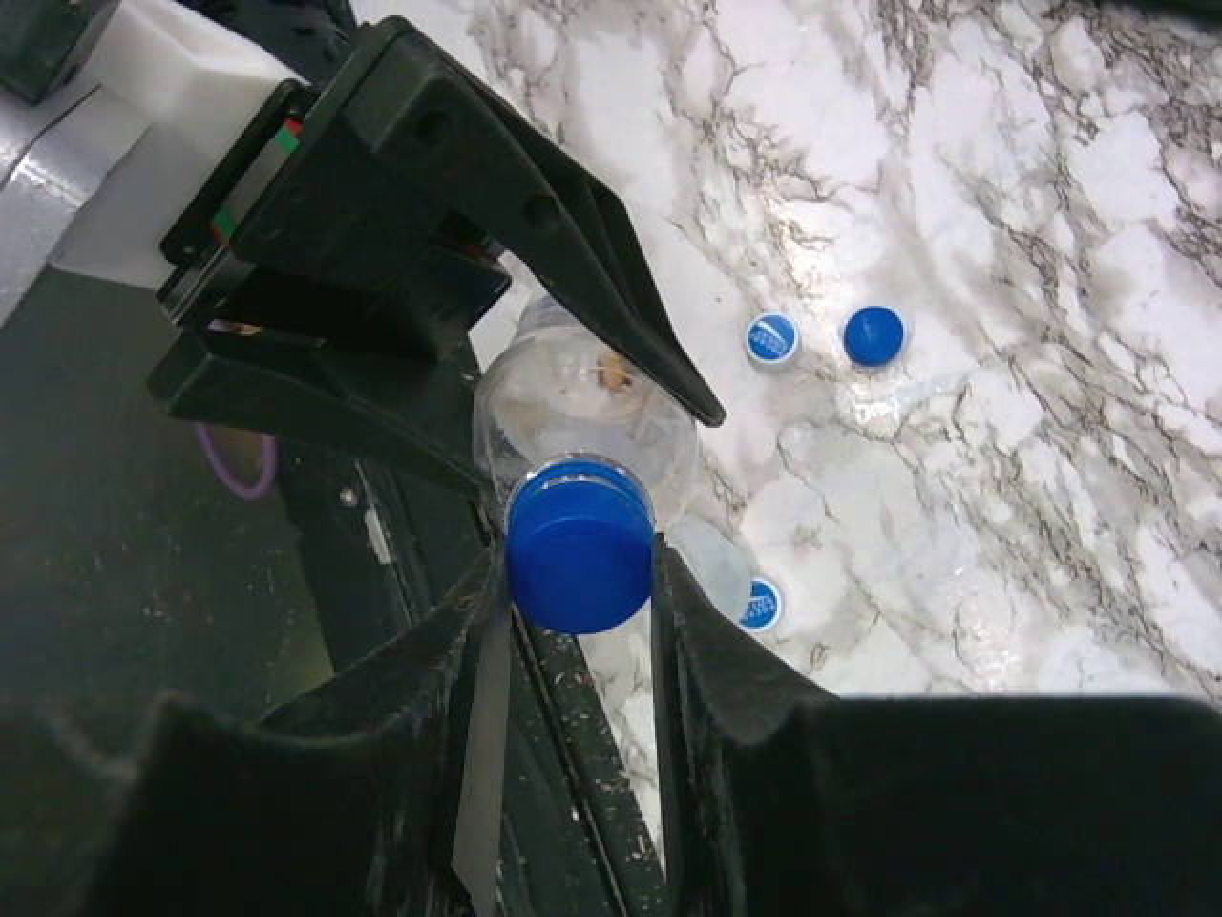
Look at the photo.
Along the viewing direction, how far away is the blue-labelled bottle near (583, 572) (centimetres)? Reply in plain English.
The z-distance from the camera to the blue-labelled bottle near (583, 572) is 14.3 cm.

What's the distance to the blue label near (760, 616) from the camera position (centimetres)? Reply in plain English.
The blue label near (760, 616) appears at a camera distance of 38.9 cm.

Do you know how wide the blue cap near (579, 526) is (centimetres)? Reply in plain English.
The span of the blue cap near (579, 526) from edge to edge is 2.7 cm.

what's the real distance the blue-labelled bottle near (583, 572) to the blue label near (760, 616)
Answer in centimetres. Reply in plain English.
Straight-line distance, the blue-labelled bottle near (583, 572) to the blue label near (760, 616): 26.5 cm.

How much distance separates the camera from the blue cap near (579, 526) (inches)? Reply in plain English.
The blue cap near (579, 526) appears at a camera distance of 5.5 in.

